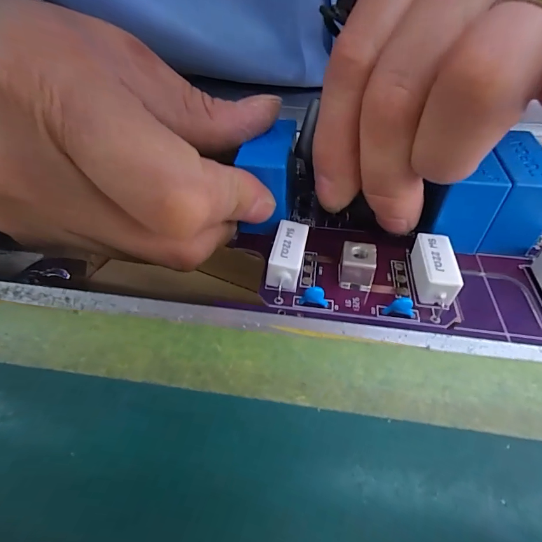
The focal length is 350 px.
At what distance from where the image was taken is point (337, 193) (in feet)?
0.360

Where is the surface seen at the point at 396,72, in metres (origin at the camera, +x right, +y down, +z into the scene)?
(0.028, -0.044, 0.078)

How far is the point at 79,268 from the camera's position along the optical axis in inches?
9.13

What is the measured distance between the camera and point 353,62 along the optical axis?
0.087 meters

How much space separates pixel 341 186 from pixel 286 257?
28mm

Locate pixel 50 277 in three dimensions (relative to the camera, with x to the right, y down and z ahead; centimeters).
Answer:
(-13.3, 0.4, 21.4)

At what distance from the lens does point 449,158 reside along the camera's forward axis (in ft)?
0.256

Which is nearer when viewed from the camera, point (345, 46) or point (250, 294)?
point (345, 46)

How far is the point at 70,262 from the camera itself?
227mm

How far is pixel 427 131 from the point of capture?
78 millimetres

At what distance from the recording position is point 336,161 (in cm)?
10.2

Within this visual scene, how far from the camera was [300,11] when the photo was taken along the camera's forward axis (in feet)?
0.496

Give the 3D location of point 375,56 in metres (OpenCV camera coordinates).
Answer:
(0.025, -0.051, 0.084)

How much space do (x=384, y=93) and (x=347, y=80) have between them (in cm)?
1.3

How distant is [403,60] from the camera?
0.077 m

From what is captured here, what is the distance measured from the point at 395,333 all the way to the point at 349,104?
0.060 meters

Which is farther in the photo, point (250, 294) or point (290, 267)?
point (250, 294)

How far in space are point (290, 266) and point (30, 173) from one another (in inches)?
2.67

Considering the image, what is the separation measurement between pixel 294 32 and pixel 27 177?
0.133m

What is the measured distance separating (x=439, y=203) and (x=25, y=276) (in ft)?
0.707
